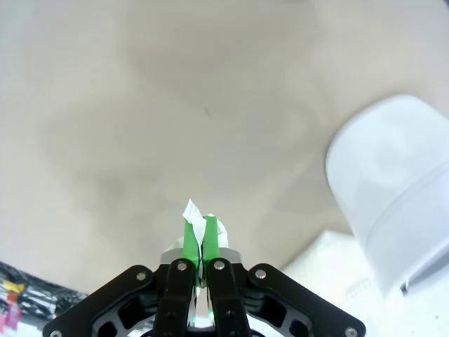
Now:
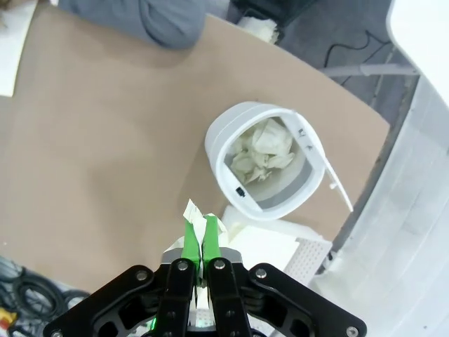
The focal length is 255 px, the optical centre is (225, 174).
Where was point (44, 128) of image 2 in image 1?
[15, 109]
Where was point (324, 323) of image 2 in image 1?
on the gripper
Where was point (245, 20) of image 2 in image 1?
out of view
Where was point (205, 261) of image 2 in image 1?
on the gripper
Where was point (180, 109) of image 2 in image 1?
[303, 85]
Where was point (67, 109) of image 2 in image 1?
[53, 72]
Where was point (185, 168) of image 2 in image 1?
[285, 185]
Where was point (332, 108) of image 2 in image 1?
out of view
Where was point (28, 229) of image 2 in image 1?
[23, 243]
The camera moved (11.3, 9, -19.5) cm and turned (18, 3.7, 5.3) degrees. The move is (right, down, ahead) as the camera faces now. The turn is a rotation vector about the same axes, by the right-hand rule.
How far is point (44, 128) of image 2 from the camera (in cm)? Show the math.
In image 1: (15, 109)
Lens distortion: too large to triangulate
Depth ≈ 35.1 cm
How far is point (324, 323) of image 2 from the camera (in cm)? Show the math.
In image 1: it moves with the camera, so can't triangulate
Depth ≈ 7.1 cm
